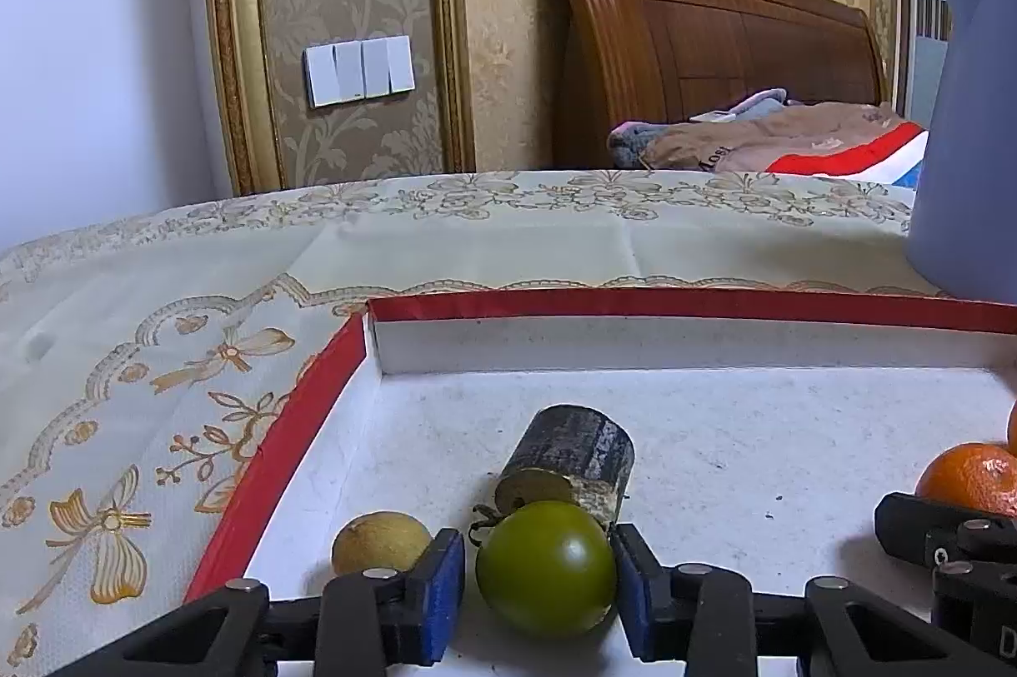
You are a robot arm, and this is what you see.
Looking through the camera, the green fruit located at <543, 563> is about 13.1cm away.
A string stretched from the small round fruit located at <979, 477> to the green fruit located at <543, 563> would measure 12.7cm.
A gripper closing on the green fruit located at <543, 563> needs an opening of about 3.1cm.
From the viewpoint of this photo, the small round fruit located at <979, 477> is 14.5cm away.
